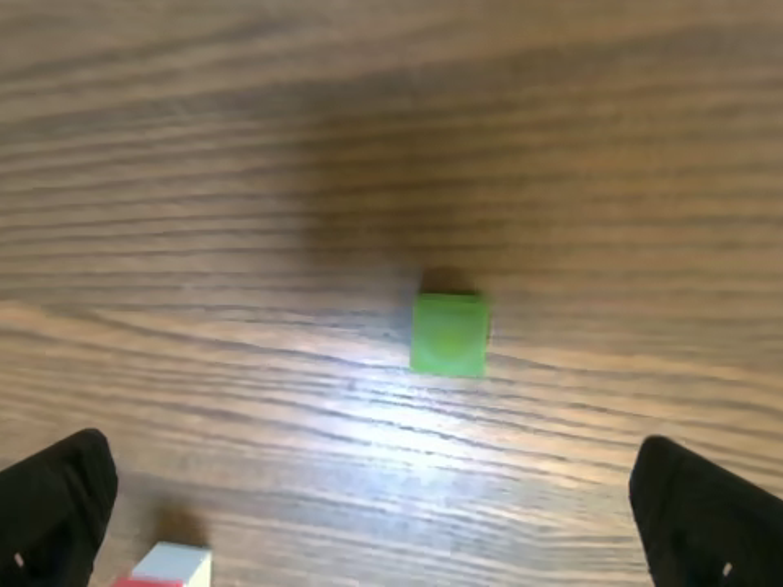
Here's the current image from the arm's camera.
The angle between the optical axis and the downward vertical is 6°.
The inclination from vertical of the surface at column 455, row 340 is 89°.
